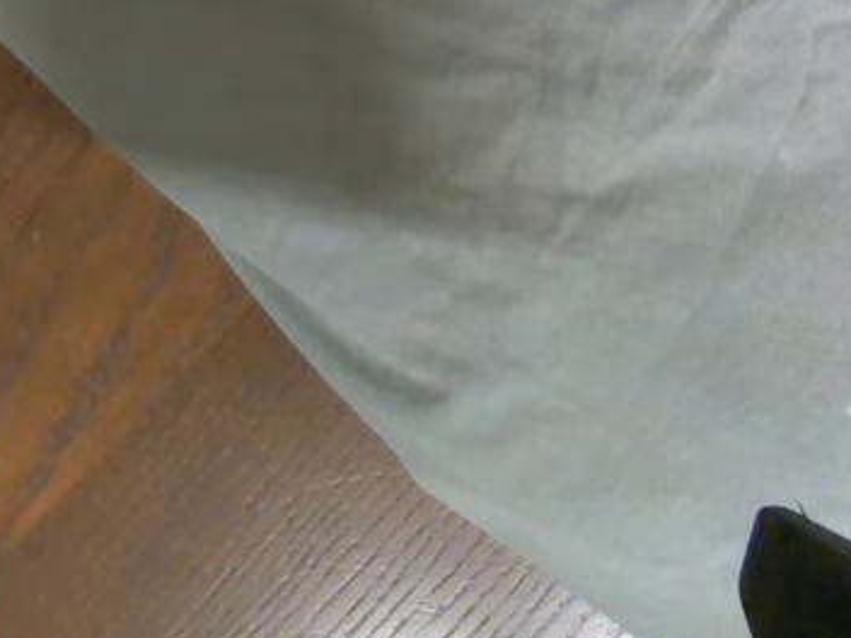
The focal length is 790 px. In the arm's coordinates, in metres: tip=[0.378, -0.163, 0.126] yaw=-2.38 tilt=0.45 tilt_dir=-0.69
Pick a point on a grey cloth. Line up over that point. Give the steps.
Grey cloth: pixel (634, 138)
Going straight down, the gripper lands at: (375, 436)
Error right in the image ≈ 0.061 m
Error up in the image ≈ 0.073 m
Image right, in the arm's axes = (cos(yaw), sin(yaw)) = (cos(-2.38), sin(-2.38)) = (-0.724, -0.690)
Image up, in the arm's axes = (-sin(yaw), cos(yaw)) = (0.690, -0.724)
Move = error right × image right + error up × image up = 0.061 × (-0.724, -0.690) + 0.073 × (0.690, -0.724) = (0.006, -0.095) m
New position = tip + move = (0.378, -0.163) + (0.006, -0.095) = (0.384, -0.258) m
Distance to move = √(0.006² + (-0.095)²) = 0.095 m
Already lined up (within 0.02 m)? 0.095 ≥ 0.02, so no
